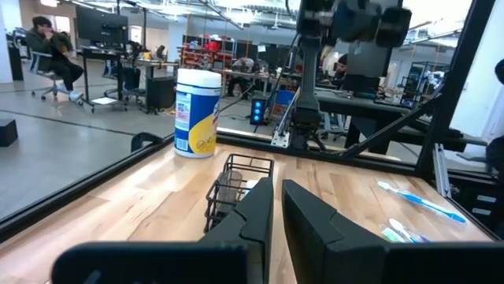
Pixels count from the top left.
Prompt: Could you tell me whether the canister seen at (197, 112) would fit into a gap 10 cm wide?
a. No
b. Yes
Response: b

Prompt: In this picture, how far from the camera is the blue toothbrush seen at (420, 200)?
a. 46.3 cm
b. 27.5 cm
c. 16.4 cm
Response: a

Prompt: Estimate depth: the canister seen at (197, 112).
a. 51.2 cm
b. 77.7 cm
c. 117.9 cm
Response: a

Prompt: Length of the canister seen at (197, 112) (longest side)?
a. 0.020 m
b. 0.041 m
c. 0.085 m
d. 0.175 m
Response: d

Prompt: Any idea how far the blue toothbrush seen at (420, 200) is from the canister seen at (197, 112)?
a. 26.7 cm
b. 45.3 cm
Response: b

